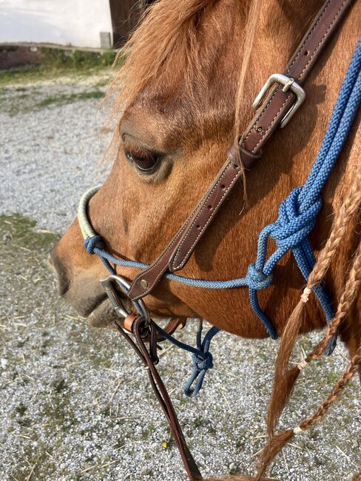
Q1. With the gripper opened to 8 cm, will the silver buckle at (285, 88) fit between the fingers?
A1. yes

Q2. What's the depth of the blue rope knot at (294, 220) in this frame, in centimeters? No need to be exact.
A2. 70 cm

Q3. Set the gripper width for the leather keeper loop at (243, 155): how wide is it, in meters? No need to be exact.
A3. 0.03 m

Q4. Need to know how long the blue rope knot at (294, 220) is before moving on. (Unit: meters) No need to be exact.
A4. 0.07 m

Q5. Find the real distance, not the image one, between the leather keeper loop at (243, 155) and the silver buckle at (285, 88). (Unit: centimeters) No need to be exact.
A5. 8 cm

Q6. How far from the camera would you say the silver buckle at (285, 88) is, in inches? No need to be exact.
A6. 27 in

